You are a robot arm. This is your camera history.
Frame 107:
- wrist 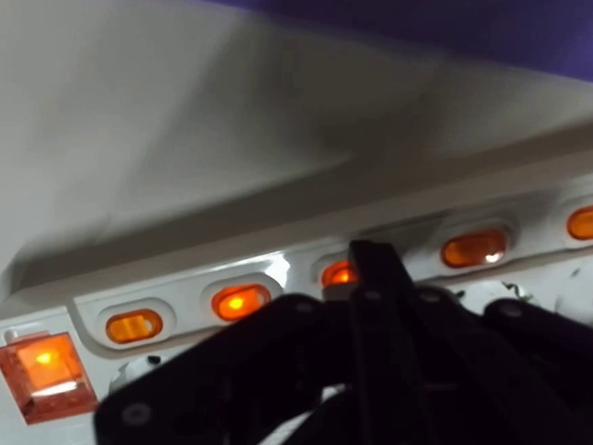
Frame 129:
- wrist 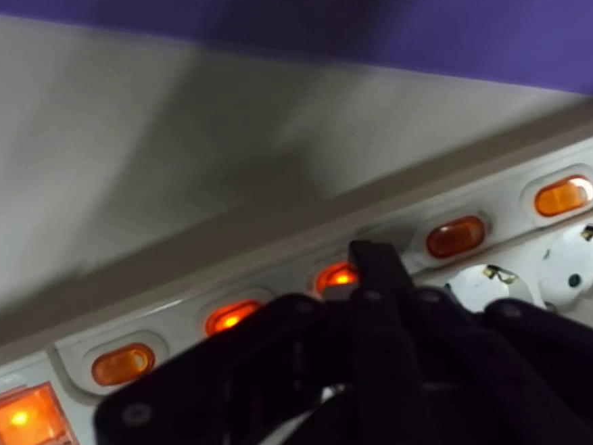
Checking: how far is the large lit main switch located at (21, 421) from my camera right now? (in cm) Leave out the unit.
16.8
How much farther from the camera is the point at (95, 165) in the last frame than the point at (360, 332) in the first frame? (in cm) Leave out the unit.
9.3
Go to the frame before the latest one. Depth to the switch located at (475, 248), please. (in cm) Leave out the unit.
17.1
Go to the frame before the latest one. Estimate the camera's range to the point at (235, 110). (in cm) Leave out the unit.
19.7
